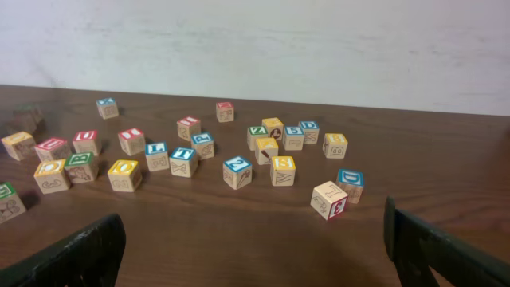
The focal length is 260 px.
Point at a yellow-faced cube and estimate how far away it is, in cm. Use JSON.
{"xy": [18, 143], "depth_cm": 37.9}
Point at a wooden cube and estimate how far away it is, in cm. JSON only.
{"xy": [328, 202], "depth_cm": 30.0}
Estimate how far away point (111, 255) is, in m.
0.08
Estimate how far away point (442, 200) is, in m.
0.35
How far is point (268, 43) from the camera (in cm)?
55.0
